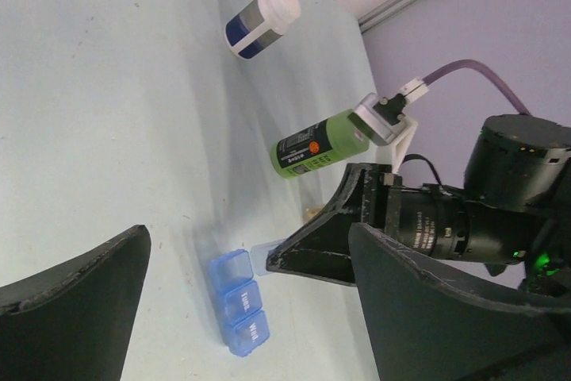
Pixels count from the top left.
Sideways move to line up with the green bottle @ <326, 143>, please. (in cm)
Close to 8.1 cm to the right.

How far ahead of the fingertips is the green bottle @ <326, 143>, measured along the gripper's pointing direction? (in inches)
That'd be 7.6 in.

